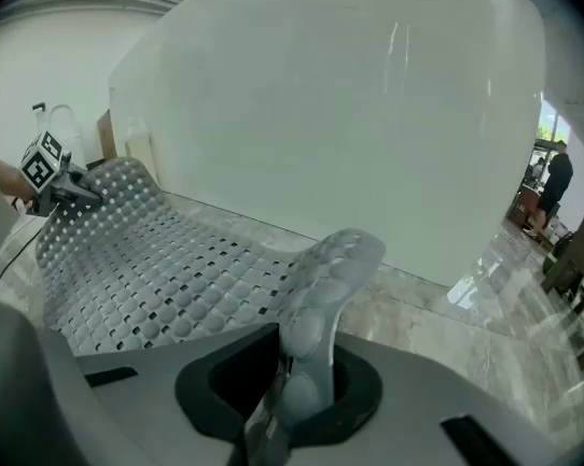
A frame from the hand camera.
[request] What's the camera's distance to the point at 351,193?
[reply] roughly 24.1 cm
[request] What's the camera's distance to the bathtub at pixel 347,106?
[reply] roughly 18.6 cm
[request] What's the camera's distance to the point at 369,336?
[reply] roughly 16.0 cm
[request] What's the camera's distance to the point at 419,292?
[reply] roughly 22.1 cm
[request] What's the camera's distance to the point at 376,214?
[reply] roughly 23.8 cm
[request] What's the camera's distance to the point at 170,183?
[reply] roughly 44.1 cm
